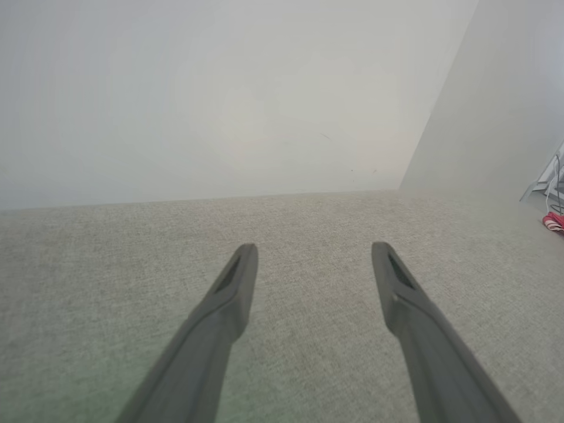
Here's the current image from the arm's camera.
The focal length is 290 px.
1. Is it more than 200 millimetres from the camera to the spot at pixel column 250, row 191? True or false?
true
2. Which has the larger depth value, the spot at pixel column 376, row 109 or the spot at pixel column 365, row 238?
the spot at pixel column 376, row 109
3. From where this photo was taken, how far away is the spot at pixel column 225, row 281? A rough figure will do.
88 millimetres
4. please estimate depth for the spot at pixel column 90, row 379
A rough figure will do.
116 millimetres
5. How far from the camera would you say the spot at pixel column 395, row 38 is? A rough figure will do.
454 millimetres
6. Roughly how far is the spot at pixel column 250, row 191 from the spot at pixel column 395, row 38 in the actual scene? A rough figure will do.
346 millimetres
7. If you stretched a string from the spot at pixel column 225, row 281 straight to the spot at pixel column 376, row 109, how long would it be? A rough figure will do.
515 millimetres
